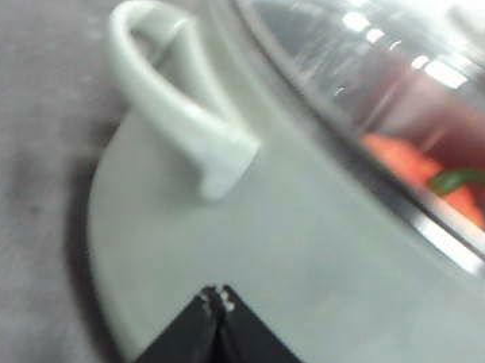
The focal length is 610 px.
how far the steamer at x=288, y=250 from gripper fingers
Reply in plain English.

The distance from the fingertips to the steamer at x=288, y=250 is 5.6 centimetres.

